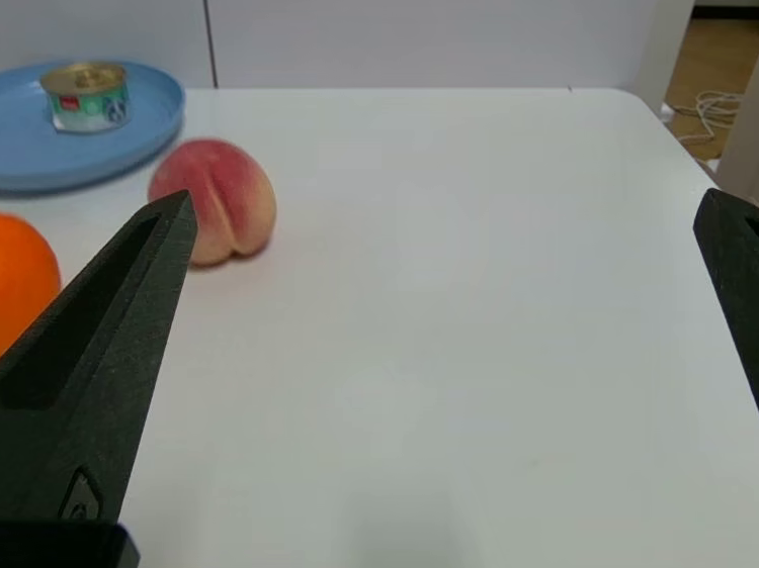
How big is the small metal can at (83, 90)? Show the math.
True span ≈ 5.7 cm
Opposite edges: (81, 62), (87, 132)
Span in the image = √((87 − 81)² + (132 − 62)²) = 70 px
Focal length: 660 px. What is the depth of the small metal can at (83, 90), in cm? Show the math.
Depth = focal length × true span / span in the image = 660 × 5.7 / 70 = 53.7 cm
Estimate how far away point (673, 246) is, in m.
0.44
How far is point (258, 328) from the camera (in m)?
0.37
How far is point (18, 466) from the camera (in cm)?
6.6
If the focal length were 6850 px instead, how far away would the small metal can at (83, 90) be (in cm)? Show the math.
Depth = focal length × true span / span in the image = 6850 × 5.7 / 70 = 557.8 cm
